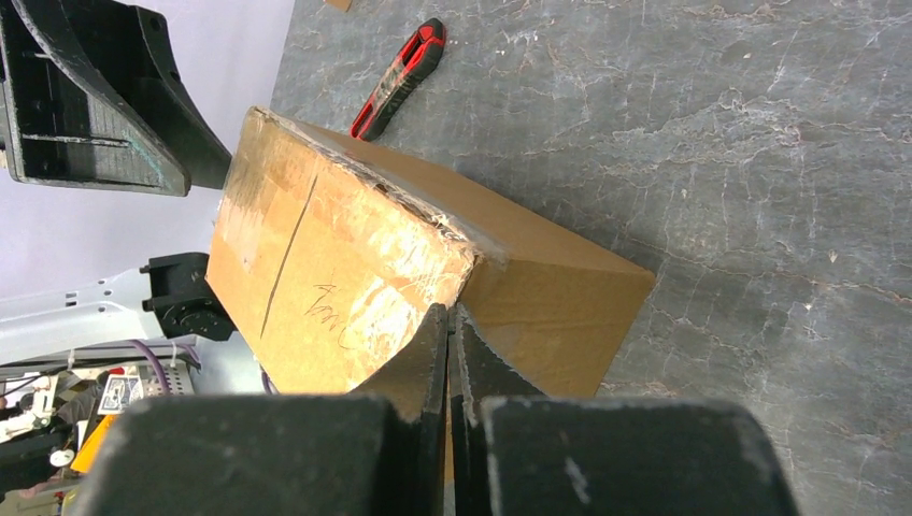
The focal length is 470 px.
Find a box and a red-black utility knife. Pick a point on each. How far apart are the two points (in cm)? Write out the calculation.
Box: pixel (362, 235), depth ~ 18.0 cm
Red-black utility knife: pixel (419, 56), depth ~ 41.0 cm
Gap in the image plane ~ 17.1 cm
Depth gap = 41.0 - 18.0 = 23.0 cm
Distance = sqrt(gap in the image plane**2 + depth gap**2) = sqrt(17.1**2 + 23.0**2) = 28.7 cm
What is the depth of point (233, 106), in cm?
74.0
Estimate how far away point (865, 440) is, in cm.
19.3
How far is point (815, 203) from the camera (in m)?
0.211
